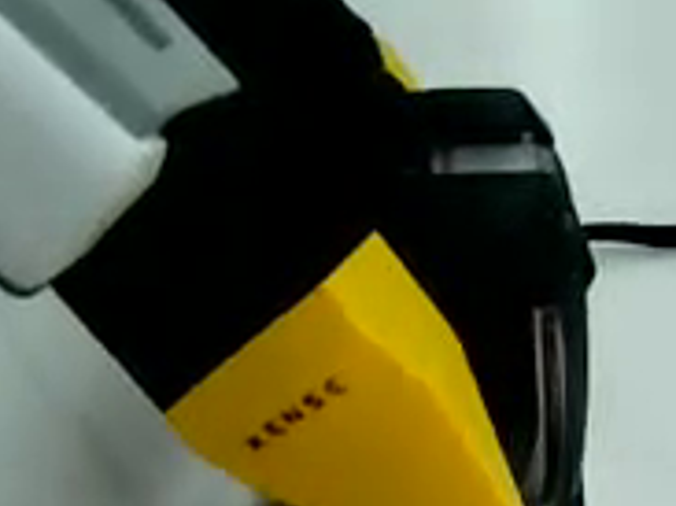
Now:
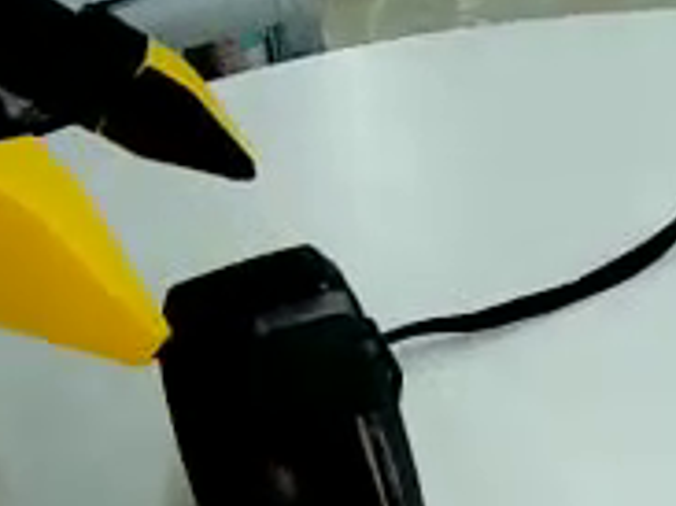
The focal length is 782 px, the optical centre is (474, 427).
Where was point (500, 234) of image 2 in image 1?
out of view
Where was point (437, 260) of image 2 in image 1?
[627, 170]
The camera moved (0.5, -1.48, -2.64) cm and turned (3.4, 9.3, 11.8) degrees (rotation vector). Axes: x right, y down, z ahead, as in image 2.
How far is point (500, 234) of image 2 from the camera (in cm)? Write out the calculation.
In image 1: out of view, so can't triangulate
Estimated depth ~ 32.1 cm
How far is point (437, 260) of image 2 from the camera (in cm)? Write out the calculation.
In image 1: (627, 170)
Lens distortion: too large to triangulate
Estimated depth ~ 31.0 cm
